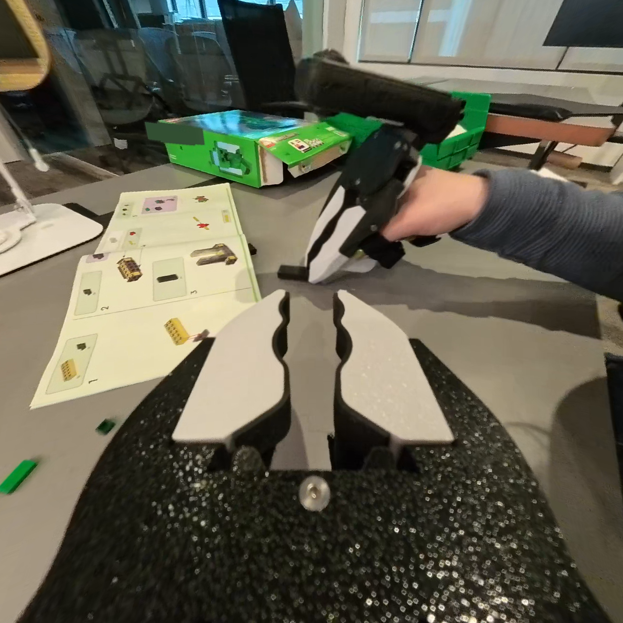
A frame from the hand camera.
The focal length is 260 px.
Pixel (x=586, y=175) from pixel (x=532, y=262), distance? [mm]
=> 3889
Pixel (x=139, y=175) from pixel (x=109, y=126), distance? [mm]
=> 2677
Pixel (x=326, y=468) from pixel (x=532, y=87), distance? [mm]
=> 1800
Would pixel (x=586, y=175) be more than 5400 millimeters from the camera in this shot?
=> no
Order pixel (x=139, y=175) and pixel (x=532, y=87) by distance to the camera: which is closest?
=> pixel (x=139, y=175)
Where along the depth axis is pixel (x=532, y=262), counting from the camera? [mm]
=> 246
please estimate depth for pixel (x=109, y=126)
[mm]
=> 2312
